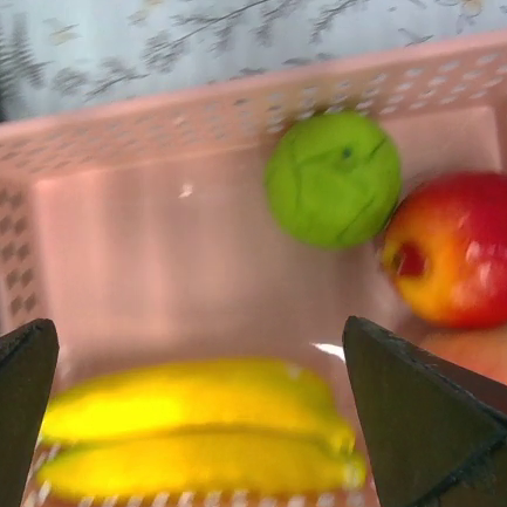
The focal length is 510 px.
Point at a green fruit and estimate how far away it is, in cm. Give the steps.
Position in the image: (333, 178)
Edges: (297, 239), (370, 120)
Apparent size = sqrt((370 - 297)^2 + (239 - 120)^2) = 140 px
Physical size ≈ 6.4 cm
Distance from the camera = focal length * physical size / apparent size = 510 * 6.4 / 140 = 23.3 cm
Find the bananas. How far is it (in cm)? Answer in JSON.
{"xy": [193, 439], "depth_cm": 26.4}
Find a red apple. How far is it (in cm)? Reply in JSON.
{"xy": [471, 248], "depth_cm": 21.0}
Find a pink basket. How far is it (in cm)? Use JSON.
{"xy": [262, 93], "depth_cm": 21.9}
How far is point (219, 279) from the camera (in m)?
0.296
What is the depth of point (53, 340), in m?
0.149
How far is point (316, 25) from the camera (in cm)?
28.7
